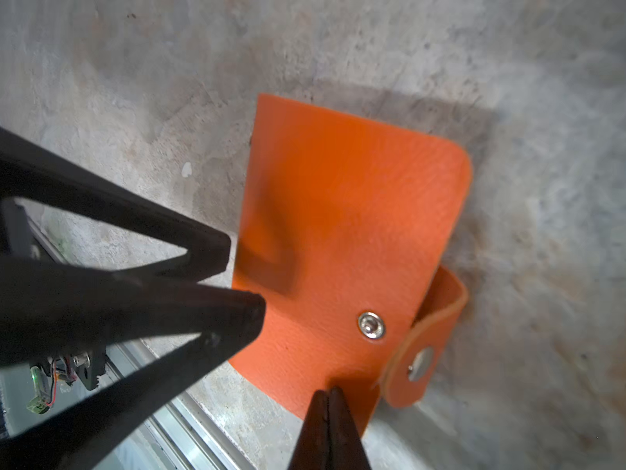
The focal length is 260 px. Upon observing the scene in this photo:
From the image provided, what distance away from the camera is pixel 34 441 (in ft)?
0.182

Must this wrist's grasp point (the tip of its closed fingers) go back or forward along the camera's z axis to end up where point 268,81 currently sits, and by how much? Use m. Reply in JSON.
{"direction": "forward", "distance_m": 0.019}

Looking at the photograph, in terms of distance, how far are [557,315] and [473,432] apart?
0.145 feet

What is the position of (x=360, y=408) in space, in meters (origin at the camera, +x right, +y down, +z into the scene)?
(0.016, 0.054, 0.084)

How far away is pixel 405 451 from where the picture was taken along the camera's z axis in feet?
0.304

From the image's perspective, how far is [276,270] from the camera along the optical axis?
96 millimetres

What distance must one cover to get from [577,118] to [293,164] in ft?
0.243

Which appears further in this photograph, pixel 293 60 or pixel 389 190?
pixel 293 60

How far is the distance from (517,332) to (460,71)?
0.232ft

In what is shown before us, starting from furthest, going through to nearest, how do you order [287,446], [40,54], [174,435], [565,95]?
1. [40,54]
2. [174,435]
3. [287,446]
4. [565,95]

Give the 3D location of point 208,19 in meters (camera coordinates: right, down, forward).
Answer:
(-0.045, -0.088, 0.124)

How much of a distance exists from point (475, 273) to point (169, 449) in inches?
9.04

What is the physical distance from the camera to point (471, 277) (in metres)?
0.077

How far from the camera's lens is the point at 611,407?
62 millimetres

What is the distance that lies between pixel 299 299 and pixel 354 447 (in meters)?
0.044

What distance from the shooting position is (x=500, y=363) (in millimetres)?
74

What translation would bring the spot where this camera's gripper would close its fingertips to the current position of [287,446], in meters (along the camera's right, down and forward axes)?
(-0.015, 0.042, 0.035)

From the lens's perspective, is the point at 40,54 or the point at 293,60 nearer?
the point at 293,60

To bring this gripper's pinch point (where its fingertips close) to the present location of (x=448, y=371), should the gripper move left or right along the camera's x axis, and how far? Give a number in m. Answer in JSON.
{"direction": "right", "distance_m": 0.042}

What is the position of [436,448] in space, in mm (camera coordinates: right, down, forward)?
(44, 71, 86)

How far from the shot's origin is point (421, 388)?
0.248 feet

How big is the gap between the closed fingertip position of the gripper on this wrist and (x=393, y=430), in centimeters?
3.1

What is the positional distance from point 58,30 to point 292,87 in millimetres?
210

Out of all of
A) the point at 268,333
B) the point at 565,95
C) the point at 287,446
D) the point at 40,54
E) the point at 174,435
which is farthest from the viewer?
the point at 40,54

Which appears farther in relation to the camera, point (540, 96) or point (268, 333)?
point (268, 333)

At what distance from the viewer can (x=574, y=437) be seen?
2.60 inches

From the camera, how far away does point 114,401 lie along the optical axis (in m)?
0.062
